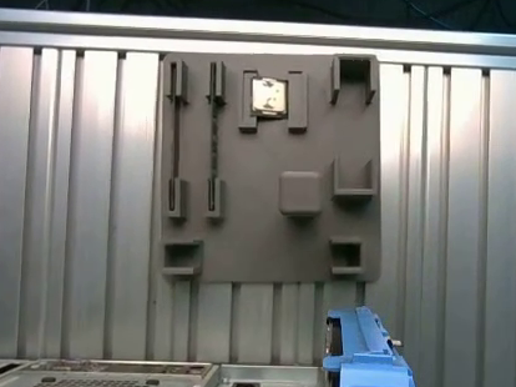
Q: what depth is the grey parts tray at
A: ~0.466 metres
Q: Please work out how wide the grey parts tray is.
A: ~0.202 metres
